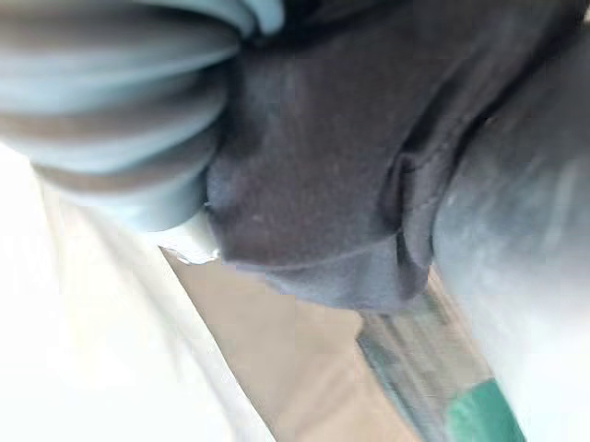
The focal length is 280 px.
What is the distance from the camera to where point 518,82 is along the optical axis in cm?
6.5

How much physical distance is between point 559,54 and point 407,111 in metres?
0.033

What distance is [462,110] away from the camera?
0.067 metres

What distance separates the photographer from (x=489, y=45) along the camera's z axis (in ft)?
0.203

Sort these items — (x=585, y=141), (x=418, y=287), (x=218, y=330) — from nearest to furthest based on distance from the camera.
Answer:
(x=585, y=141)
(x=418, y=287)
(x=218, y=330)

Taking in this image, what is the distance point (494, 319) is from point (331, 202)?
0.157 feet

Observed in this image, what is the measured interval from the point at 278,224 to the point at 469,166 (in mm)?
50

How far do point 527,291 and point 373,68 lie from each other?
0.057 metres

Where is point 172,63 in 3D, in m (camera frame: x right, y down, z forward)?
(-0.022, -0.032, 0.052)

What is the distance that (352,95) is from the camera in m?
0.065

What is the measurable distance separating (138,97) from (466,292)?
9.1cm

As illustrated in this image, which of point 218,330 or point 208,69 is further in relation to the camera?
point 218,330

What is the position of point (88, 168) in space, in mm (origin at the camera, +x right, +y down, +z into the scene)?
(-46, -15, 64)

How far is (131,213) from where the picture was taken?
76 mm

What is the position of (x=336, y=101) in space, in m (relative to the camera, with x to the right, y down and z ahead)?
(0.012, -0.031, 0.066)

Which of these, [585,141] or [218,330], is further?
[218,330]

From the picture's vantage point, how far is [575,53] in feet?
0.214

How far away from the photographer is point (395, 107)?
0.217 ft

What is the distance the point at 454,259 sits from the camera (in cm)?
7.7

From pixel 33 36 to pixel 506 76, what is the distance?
0.307ft

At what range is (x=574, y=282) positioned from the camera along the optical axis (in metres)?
0.047

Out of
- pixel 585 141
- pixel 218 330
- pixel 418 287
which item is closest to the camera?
pixel 585 141
